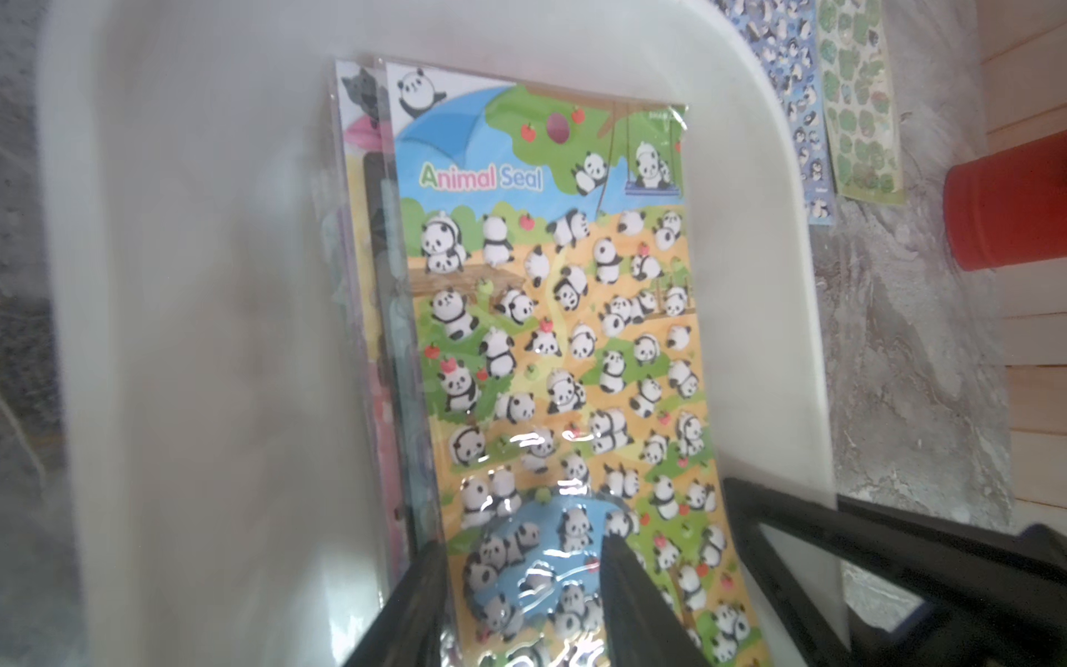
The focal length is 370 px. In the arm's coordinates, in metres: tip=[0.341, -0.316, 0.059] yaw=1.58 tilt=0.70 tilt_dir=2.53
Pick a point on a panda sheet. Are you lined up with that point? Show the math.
Panda sheet: at (542, 184)
Going straight down, the gripper lands at: (522, 547)
Error right in the image: about 0.005 m
Error up in the image: about 0.091 m
Image right, in the arm's axes = (cos(yaw), sin(yaw)) = (cos(1.58), sin(1.58)) = (-0.009, 1.000)
Image up, in the arm's axes = (-sin(yaw), cos(yaw)) = (-1.000, -0.009)
Move = error right * image right + error up * image up = 0.005 * (-0.009, 1.000) + 0.091 * (-1.000, -0.009) = (-0.091, 0.004) m
New position = tip + move = (0.341, -0.316) + (-0.091, 0.004) = (0.250, -0.312) m
Distance to move = sqrt((-0.091)^2 + 0.004^2) = 0.091 m
Lined up (within 0.02 m)? 0.091 >= 0.02, so no
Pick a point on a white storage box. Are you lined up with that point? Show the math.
White storage box: at (220, 457)
Going straight down, the gripper lands at: (522, 547)
Error right in the image: about -0.074 m
Error up in the image: about 0.021 m
Image right, in the arm's axes = (cos(yaw), sin(yaw)) = (cos(1.58), sin(1.58)) = (-0.009, 1.000)
Image up, in the arm's axes = (-sin(yaw), cos(yaw)) = (-1.000, -0.009)
Move = error right * image right + error up * image up = -0.074 * (-0.009, 1.000) + 0.021 * (-1.000, -0.009) = (-0.020, -0.074) m
New position = tip + move = (0.341, -0.316) + (-0.020, -0.074) = (0.321, -0.390) m
Distance to move = sqrt((-0.020)^2 + (-0.074)^2) = 0.077 m
Lined up (within 0.02 m)? 0.077 >= 0.02, so no
